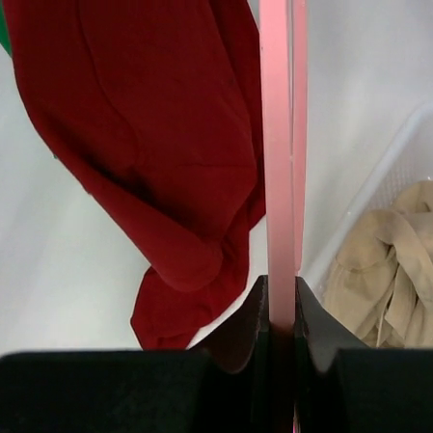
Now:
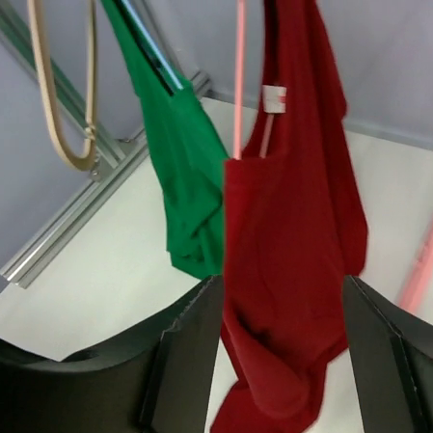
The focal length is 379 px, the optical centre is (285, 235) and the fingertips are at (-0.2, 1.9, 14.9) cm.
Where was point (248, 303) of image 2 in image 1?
[88, 129]
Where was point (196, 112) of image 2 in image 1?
out of view
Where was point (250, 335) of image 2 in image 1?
[115, 185]
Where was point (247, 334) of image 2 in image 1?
[110, 183]
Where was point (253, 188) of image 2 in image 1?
out of view
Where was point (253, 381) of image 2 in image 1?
[142, 244]
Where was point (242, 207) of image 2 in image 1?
out of view
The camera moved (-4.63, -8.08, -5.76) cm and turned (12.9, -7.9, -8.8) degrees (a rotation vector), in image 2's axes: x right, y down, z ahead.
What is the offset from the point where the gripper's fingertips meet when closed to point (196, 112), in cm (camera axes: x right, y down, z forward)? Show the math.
Same point in image 1: out of view, so can't triangulate
Depth by eye ~ 35.4 cm
Right of the camera = (x - centre x) * depth / focal length = (196 - 285) * 35.4 / 379 = -8.3 cm
Down from the camera = (y - centre y) * depth / focal length = (112 - 235) * 35.4 / 379 = -11.5 cm
Offset = (right, down, depth) - fingertips = (-8.3, -11.5, 35.4) - (-0.2, 1.9, 14.9) = (-8.1, -13.4, 20.5) cm
Is that point where the fingertips would close? no
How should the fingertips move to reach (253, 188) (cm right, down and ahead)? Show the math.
Same point in image 1: out of view, so can't triangulate
Depth by eye ~ 27.4 cm
Right of the camera = (x - centre x) * depth / focal length = (253 - 285) * 27.4 / 379 = -2.3 cm
Down from the camera = (y - centre y) * depth / focal length = (188 - 235) * 27.4 / 379 = -3.4 cm
Offset = (right, down, depth) - fingertips = (-2.3, -3.4, 27.4) - (-0.2, 1.9, 14.9) = (-2.1, -5.3, 12.5) cm
Is that point where the fingertips would close? no
